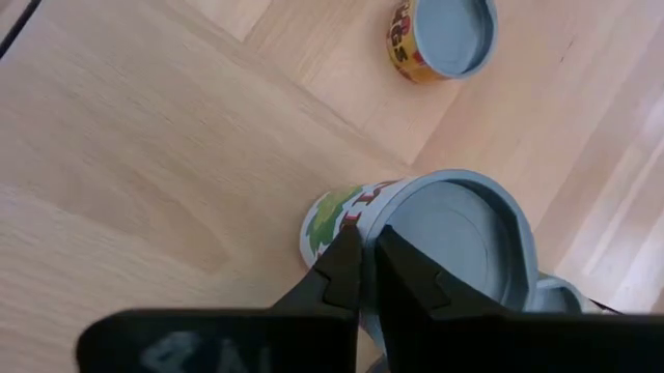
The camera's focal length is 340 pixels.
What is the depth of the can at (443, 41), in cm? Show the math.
Real size ≈ 7.0 cm
Edge pixels: (387, 41), (495, 41)
Size in the image = 495 − 387 = 108 px
Depth = focal length × real size ÷ size in the image = 340 × 7.0 ÷ 108 = 22.0 cm
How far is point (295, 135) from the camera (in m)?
0.170
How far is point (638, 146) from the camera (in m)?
0.329
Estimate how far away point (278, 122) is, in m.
0.167
